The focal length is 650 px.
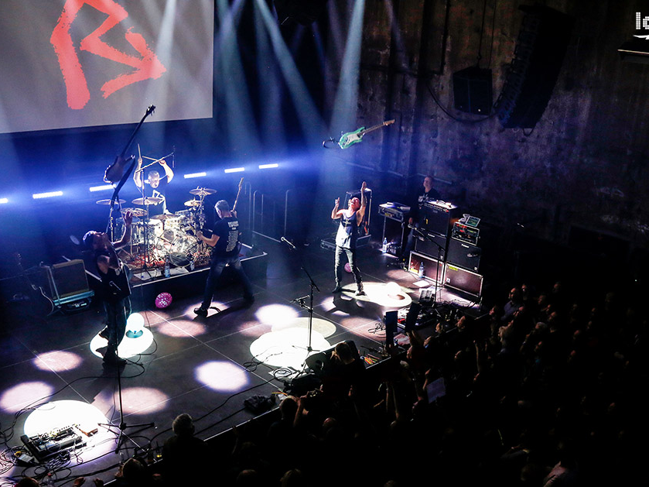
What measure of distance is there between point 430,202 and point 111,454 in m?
6.37

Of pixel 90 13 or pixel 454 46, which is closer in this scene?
pixel 90 13

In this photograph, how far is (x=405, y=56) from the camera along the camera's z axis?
11331 millimetres

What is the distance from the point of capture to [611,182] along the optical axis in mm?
9180

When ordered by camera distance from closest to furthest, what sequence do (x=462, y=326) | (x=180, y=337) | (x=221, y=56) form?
(x=462, y=326)
(x=180, y=337)
(x=221, y=56)

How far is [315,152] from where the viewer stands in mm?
13147

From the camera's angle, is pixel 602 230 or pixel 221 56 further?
pixel 221 56

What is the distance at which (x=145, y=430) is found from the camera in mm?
6038

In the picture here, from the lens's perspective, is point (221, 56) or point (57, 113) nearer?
point (57, 113)

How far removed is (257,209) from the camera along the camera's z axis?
12.0m

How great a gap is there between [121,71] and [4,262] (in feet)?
10.7

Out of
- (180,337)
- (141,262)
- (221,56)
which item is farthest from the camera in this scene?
(221,56)

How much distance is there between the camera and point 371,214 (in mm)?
11907

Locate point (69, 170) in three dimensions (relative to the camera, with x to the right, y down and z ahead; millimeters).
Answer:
(-3818, -1088, 9654)

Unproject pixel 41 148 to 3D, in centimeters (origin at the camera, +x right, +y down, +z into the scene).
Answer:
(-410, -138, 934)

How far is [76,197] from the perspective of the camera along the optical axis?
385 inches

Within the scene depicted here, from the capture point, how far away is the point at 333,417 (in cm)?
476

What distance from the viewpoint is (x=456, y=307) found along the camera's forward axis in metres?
8.94

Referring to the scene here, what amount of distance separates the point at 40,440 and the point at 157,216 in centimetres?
443

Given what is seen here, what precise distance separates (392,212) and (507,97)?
2683 mm

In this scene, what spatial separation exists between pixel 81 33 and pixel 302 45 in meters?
4.46

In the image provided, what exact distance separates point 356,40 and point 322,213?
3281mm

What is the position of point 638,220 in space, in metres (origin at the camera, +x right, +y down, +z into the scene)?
(4.30, -0.32, 8.98)
